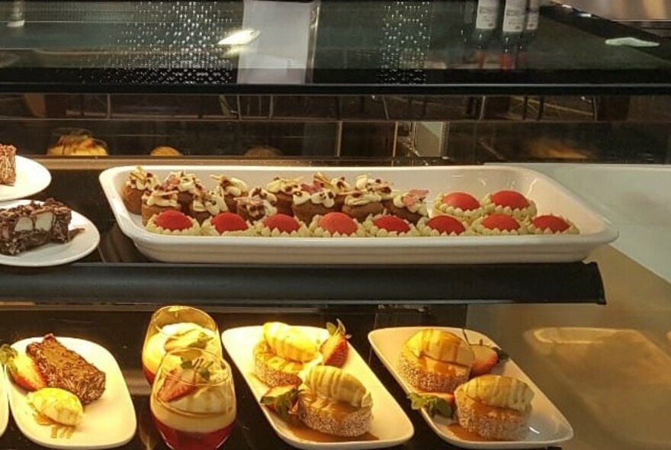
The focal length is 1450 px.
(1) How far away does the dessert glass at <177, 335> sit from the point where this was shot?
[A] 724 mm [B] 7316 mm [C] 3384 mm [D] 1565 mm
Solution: D
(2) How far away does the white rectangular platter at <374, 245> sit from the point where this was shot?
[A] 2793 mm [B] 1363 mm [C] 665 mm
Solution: B
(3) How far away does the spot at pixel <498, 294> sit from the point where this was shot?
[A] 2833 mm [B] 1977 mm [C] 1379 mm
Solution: C
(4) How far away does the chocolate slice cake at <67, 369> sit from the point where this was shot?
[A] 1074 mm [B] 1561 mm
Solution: B
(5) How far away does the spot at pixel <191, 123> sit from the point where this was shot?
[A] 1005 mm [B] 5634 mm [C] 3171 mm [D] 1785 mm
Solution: D
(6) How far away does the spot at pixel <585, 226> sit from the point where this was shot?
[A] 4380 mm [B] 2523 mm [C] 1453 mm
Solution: C
